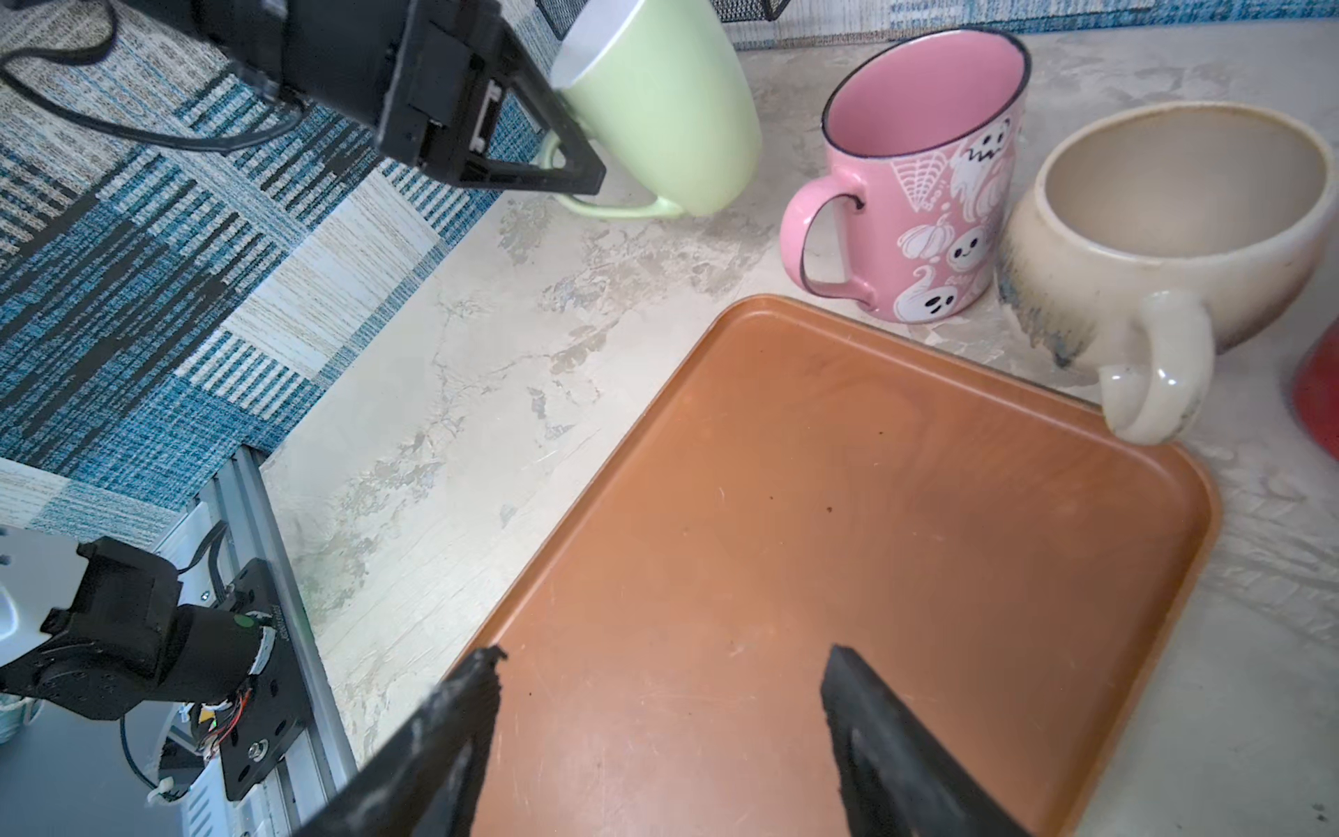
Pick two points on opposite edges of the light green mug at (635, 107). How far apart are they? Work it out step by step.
Physical size ≈ 9.9 cm
Edges: (570, 110), (753, 104)
Apparent size = sqrt((753 - 570)^2 + (110 - 104)^2) = 183 px
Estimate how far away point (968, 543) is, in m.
0.227
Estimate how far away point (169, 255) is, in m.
0.502
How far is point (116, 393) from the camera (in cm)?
51.3
